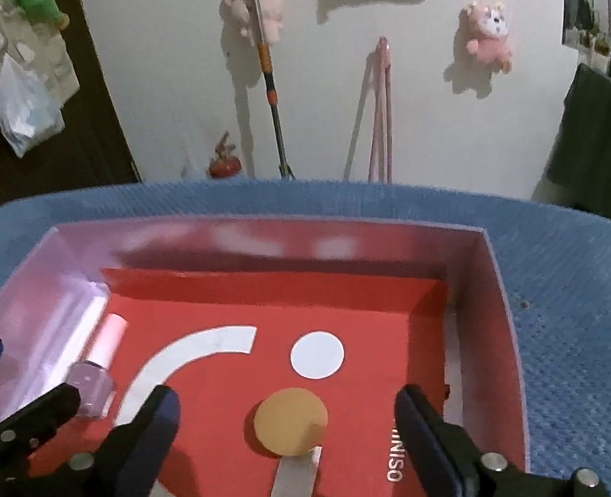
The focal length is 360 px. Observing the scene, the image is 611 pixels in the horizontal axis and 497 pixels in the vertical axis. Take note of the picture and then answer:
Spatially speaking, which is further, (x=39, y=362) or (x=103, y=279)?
(x=103, y=279)

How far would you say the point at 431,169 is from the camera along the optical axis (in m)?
1.370

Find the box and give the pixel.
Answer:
(500, 335)

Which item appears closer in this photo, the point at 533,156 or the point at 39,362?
the point at 39,362

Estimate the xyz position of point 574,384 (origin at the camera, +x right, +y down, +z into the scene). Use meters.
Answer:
(0.178, 0.080, 0.172)

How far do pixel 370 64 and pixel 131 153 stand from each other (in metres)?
1.060

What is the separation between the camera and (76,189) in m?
1.066

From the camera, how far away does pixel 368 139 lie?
132.2 centimetres

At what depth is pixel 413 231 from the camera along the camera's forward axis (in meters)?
0.194

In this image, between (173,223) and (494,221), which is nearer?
(173,223)

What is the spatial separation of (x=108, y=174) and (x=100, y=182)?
0.228 feet

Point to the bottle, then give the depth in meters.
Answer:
(92, 387), 0.186 meters

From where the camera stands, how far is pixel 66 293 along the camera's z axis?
260mm

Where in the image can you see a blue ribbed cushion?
(594,359)

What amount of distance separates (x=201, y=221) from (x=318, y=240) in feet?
0.244

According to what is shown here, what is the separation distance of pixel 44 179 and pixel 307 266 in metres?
1.095

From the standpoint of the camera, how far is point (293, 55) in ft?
3.706

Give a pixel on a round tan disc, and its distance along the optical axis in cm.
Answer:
(290,422), 16.6 cm

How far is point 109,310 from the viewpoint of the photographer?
257mm

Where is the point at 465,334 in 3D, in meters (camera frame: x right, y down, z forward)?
(0.094, 0.047, 0.190)

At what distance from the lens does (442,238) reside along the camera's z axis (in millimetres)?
192
